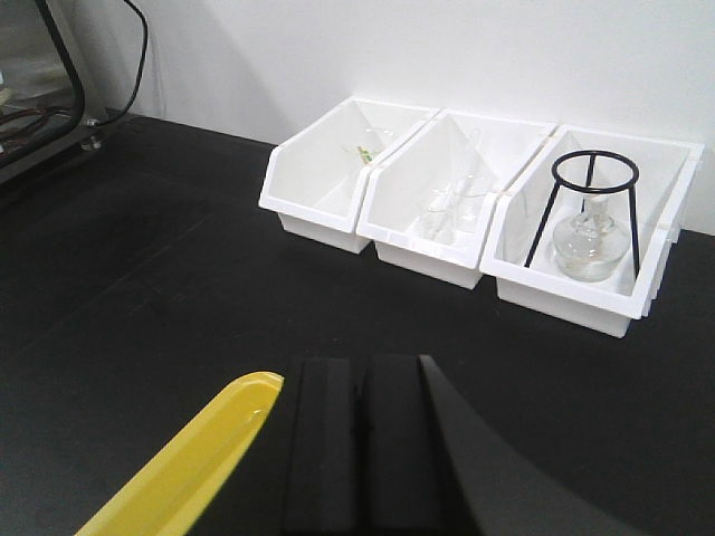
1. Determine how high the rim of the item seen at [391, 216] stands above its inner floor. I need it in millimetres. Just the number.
106
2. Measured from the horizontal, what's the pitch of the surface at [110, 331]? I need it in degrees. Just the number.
0
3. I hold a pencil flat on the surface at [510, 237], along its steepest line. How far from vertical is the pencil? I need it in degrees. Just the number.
8
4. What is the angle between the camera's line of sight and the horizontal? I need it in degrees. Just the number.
39
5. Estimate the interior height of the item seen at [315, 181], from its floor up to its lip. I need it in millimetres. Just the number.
105
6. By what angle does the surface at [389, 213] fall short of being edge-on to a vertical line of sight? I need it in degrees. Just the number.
5
